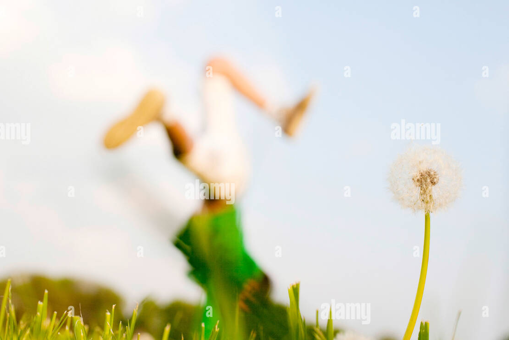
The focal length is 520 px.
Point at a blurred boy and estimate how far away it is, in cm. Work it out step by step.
Pixel: (223, 183)
Endpoints: (207, 65), (231, 319)
Size in pixels = √((231 - 207)² + (319 - 65)²) = 255 px
Actual size ≈ 81.0 cm
Depth = focal length · actual size / size in pixels = 520 · 81.0 / 255 = 165.2 cm
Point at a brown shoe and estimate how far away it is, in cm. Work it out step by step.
Pixel: (135, 119)
Endpoints: (106, 146), (163, 94)
Size in pixels = √((163 - 106)² + (146 - 94)²) = 77 px
Actual size ≈ 24.6 cm
Depth = focal length · actual size / size in pixels = 520 · 24.6 / 77 = 166.1 cm
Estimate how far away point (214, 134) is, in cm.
172.6
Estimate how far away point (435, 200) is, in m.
1.203
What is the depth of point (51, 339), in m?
1.366
